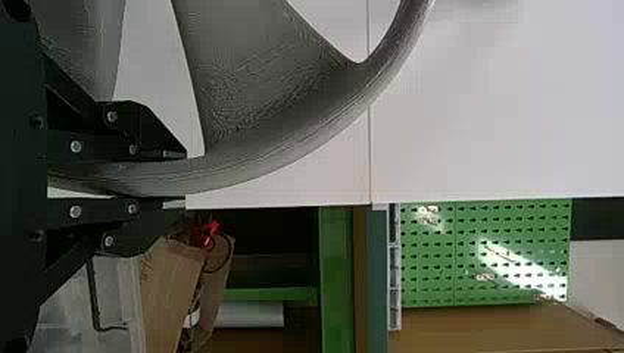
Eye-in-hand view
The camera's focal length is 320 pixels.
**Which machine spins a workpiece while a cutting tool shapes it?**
A lathe

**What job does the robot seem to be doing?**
Gripping or handling a large part

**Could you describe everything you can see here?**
Black jaws at the left edge are at the rim of a big grey wheel-like part with broad spokes, in front of a plain white surface. Below that are brown cardboard, something red, a green shelf and a pale roll in a dark recess. To the right is a green perforated panel with bright light falling on it, above a brown surface.

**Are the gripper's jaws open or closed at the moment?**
The jaws look closed around the rim of the part.

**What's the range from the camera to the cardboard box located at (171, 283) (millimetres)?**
roughly 752 mm

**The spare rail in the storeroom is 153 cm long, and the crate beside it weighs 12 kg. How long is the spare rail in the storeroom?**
The spare rail is 153 cm long.

